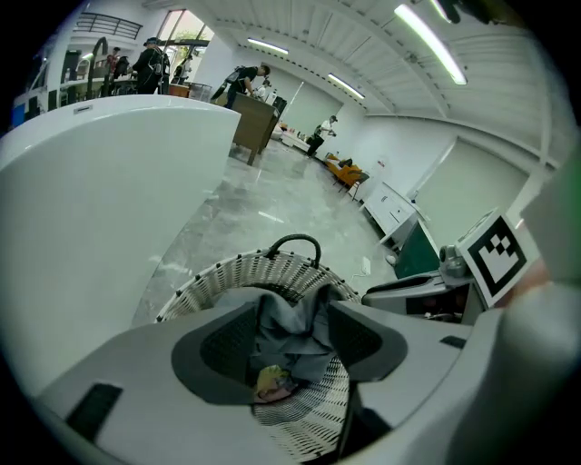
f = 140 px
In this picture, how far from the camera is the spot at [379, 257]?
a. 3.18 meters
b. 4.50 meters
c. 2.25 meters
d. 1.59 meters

d

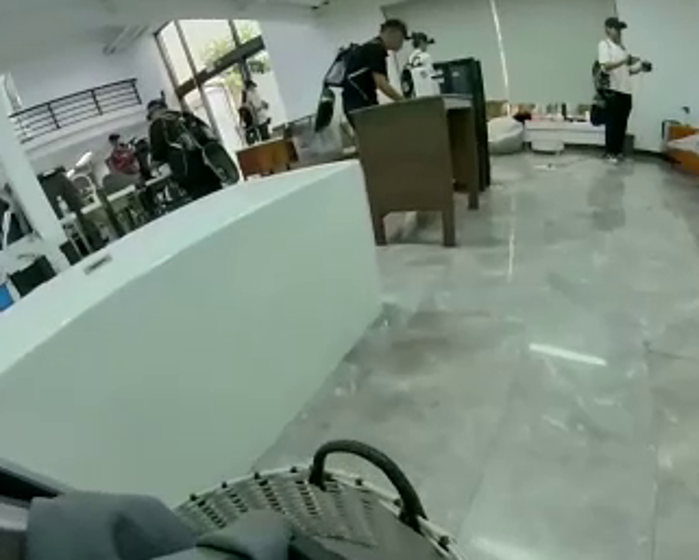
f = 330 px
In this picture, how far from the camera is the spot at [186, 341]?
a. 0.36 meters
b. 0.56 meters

b

